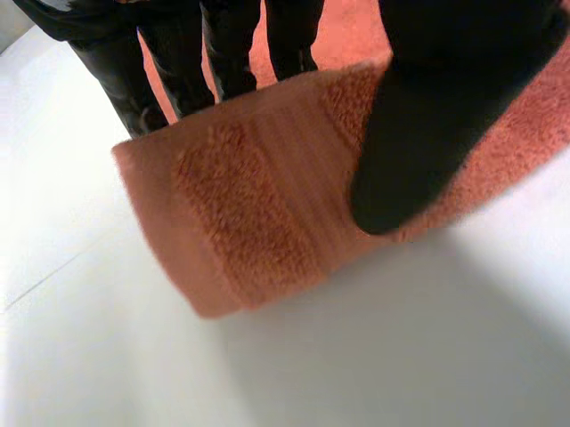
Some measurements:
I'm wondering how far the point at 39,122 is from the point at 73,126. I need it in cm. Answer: 6.8 centimeters
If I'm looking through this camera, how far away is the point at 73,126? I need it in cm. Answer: 32.8 centimeters
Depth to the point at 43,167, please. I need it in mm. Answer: 312 millimeters
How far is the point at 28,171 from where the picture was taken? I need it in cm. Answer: 32.0 centimeters
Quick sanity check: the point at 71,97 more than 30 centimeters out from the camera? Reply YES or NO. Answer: YES
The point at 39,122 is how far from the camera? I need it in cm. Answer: 36.3 centimeters
